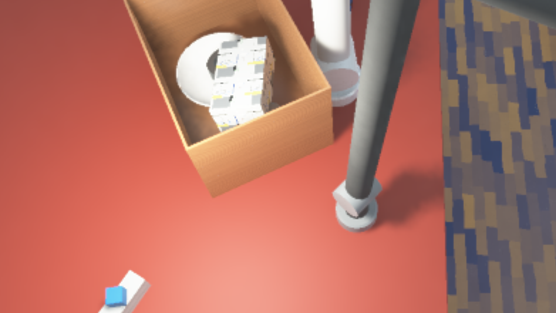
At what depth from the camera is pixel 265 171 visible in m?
1.206

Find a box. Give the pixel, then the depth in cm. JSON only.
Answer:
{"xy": [242, 81], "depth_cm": 112.5}

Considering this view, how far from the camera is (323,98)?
1.055 meters

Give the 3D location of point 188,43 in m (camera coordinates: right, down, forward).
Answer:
(-0.194, -0.250, 1.365)

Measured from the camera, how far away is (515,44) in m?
2.109

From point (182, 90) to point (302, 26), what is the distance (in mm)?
305

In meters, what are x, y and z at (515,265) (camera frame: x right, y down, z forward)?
(0.705, 0.321, 1.798)

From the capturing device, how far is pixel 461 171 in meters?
1.936

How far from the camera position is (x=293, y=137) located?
3.716 feet

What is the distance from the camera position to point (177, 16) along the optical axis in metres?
1.298

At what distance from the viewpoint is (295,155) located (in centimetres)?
120.3

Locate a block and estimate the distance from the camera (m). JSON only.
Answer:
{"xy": [132, 299], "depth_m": 1.113}

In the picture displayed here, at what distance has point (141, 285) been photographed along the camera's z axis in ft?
3.658
